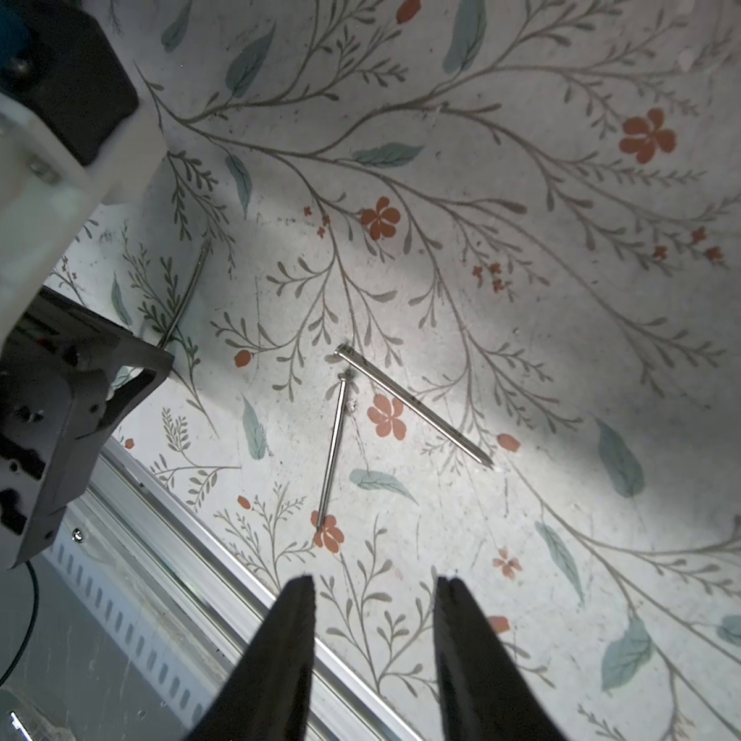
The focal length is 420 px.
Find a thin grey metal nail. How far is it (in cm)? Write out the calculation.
Pixel: (344, 351)
Endpoints: (338, 346), (492, 465)
Apparent size = √((492 - 338)² + (465 - 346)²) = 195 px
Physical size ≈ 7.6 cm
Depth = focal length × physical size / apparent size = 420 × 7.6 / 195 = 16.4 cm
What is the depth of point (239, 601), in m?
0.226
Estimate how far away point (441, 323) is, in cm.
15.8
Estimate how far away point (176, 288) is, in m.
0.214
